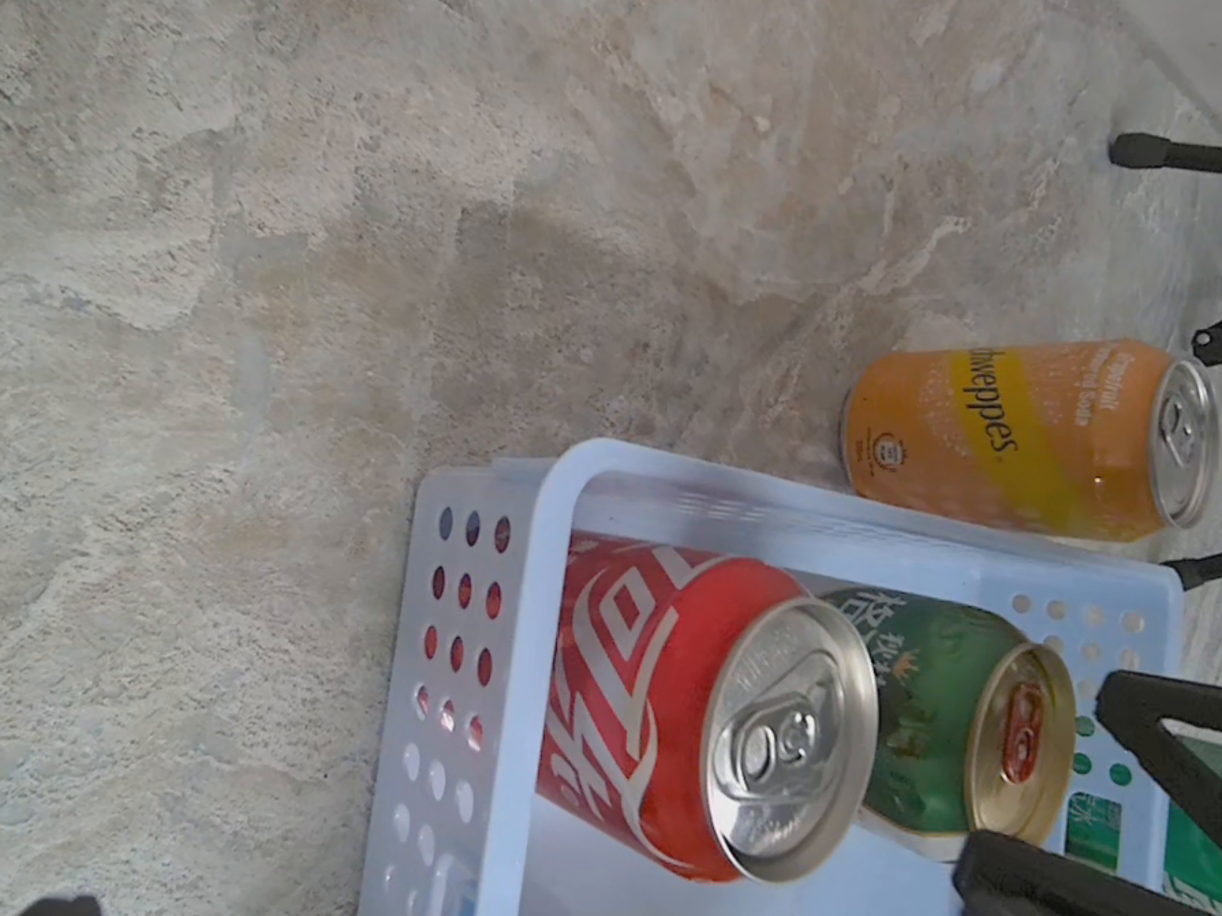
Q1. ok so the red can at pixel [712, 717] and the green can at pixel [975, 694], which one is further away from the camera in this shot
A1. the green can

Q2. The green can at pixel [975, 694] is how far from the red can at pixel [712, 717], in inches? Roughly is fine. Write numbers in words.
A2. four inches

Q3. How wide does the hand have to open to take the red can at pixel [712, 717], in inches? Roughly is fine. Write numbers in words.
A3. three inches

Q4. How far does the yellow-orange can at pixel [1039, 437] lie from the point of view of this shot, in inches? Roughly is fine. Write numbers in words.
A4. twelve inches

